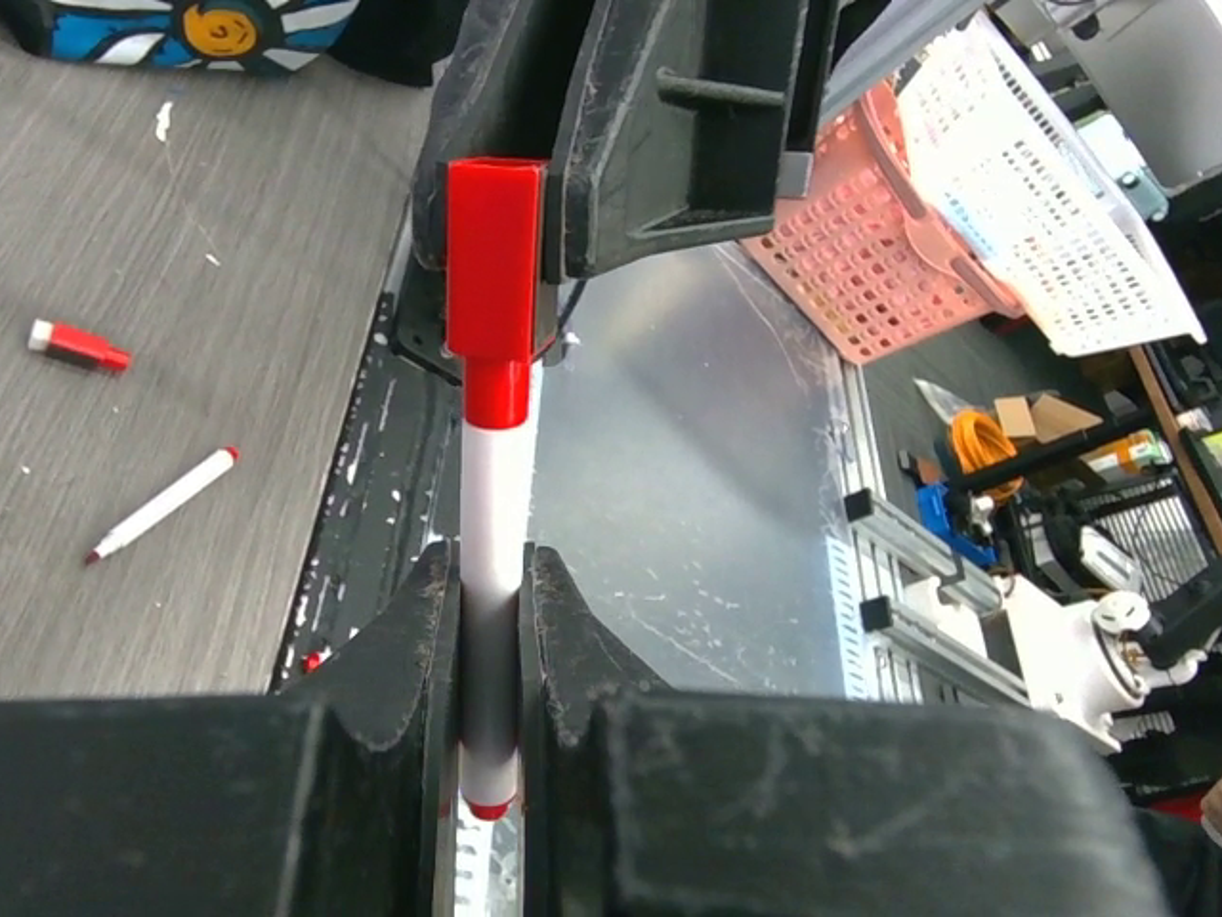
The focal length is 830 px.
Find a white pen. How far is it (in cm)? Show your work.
Pixel: (176, 495)
Edge pixels: (84, 562), (235, 451)
Size in the image = √((235 - 84)² + (562 - 451)²) = 187 px
Real size ≈ 8.4 cm
Depth = focal length · real size / size in the image = 830 · 8.4 / 187 = 37.3 cm
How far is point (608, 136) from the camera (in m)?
0.125
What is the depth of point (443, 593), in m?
0.115
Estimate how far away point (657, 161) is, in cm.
14.5
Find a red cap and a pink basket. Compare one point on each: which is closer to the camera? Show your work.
Red cap: at (497, 186), depth ≈ 10.0 cm
Pink basket: at (862, 253), depth ≈ 82.5 cm
Compare the depths: 10.0 < 82.5
Answer: red cap
